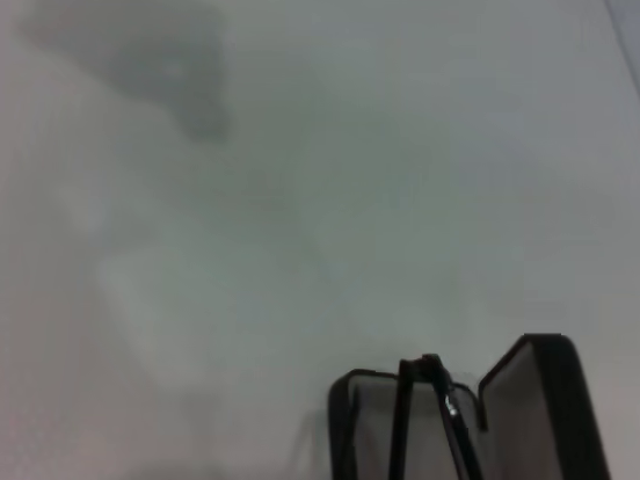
dist the case at (350, 452) to the point at (150, 395) - 2.8 inches
distance from camera to the case at (350, 452) - 9.5 inches
camera proximity the point at (620, 60) vs the point at (394, 102) - The point at (394, 102)
the point at (361, 426) range from camera - 9.6 inches
the point at (329, 173) vs the point at (257, 417) farther - The point at (329, 173)
the point at (550, 369) camera range - 8.9 inches
the point at (361, 426) to the point at (620, 60) dist - 16.1 inches
depth at the point at (150, 395) - 8.8 inches
